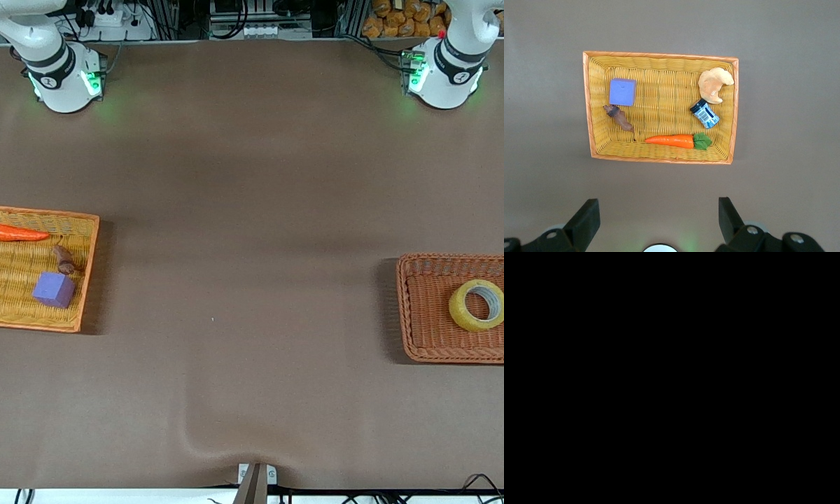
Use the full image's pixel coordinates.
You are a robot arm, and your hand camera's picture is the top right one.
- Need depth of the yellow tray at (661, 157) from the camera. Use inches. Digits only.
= 22.1
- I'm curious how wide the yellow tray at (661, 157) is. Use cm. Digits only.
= 28.0
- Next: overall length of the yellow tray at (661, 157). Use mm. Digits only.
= 393
